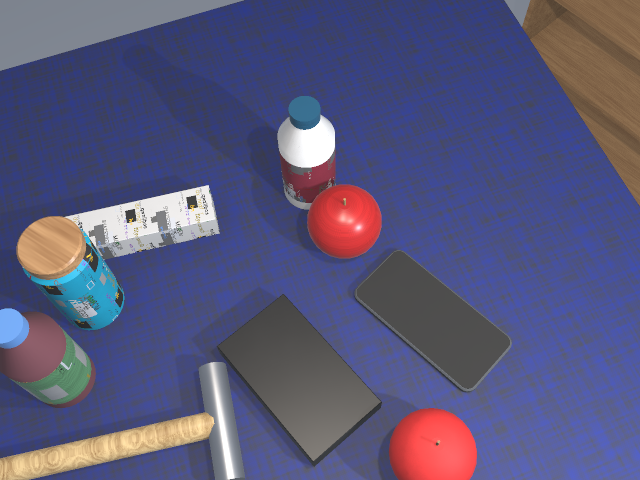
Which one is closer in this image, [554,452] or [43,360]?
[43,360]

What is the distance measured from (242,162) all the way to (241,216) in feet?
0.23

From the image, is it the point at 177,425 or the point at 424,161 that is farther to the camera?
the point at 424,161

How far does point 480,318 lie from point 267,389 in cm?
22.3

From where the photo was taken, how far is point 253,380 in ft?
2.30

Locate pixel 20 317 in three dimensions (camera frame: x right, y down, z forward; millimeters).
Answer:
(-243, 63, 600)

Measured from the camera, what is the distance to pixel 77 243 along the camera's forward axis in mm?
639

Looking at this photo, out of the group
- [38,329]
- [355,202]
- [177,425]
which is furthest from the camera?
[355,202]

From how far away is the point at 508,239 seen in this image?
787 mm

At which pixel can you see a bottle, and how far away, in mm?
(44, 358), 624 mm

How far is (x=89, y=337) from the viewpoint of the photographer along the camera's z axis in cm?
74.8

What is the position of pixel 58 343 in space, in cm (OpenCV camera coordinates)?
(-22.5, 8.9, 63.5)

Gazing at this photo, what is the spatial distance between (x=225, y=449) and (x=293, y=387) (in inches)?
3.29

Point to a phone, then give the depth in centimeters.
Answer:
[433,320], 73.9 centimeters

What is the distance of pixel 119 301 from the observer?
0.74 m

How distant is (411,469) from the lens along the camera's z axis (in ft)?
2.05

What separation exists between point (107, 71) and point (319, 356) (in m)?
0.45

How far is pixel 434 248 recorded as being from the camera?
0.79 m

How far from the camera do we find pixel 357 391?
0.69m
